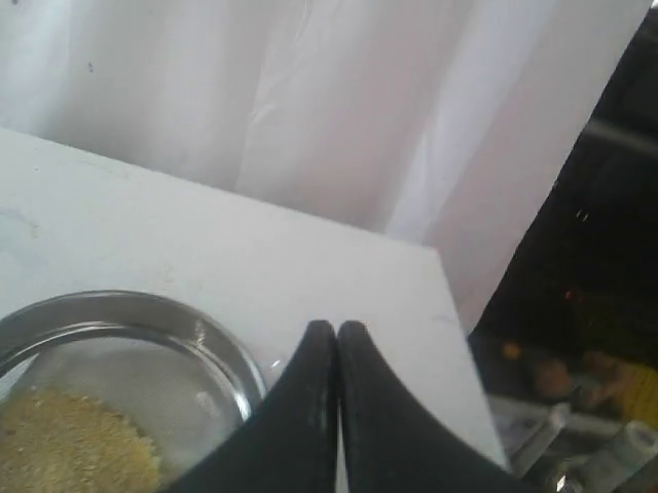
Query: Do you have the grains in sight? Reply YES or NO.
Result: YES.
Query: Say the depth of the spot at pixel x=395, y=337. Report lengths in cm.
Result: 55
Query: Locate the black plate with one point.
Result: Not in this picture.
